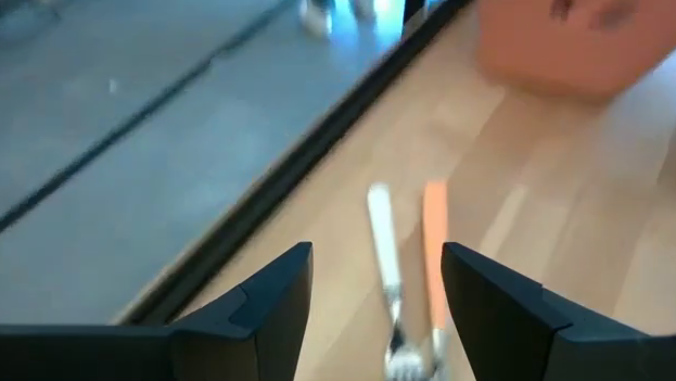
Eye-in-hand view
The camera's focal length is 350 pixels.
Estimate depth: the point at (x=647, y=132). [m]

Roughly 0.318 m.

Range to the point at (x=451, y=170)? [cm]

The point at (x=451, y=170) sits about 31.1 cm away.

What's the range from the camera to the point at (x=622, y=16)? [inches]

Roughly 10.4 in from the viewpoint.

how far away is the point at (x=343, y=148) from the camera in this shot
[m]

0.333 m or so.

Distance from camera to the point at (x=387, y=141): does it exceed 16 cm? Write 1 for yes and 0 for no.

1

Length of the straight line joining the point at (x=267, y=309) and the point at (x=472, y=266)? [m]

It's about 0.051 m.

